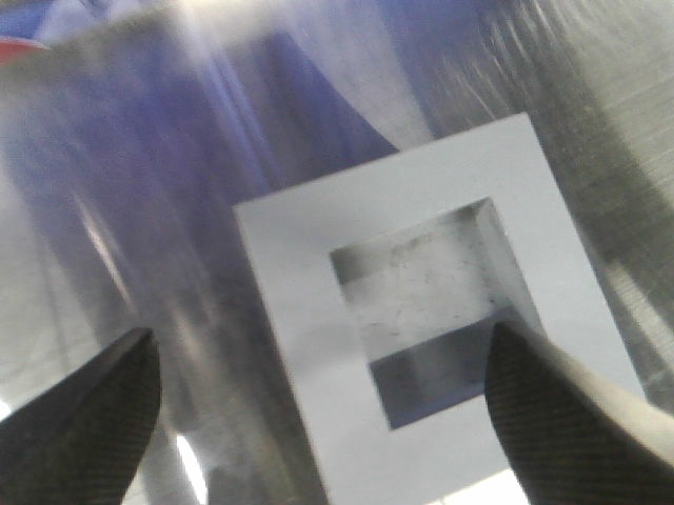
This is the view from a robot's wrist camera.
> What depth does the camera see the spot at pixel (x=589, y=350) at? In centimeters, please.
15 centimeters
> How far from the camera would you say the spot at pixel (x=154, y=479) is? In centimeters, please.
21 centimeters
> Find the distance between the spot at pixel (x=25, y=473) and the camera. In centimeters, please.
7 centimeters
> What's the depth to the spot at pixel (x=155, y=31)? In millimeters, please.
233 millimeters
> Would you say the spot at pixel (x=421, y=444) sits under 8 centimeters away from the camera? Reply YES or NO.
NO
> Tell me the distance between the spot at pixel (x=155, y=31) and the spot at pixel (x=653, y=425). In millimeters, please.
232 millimeters
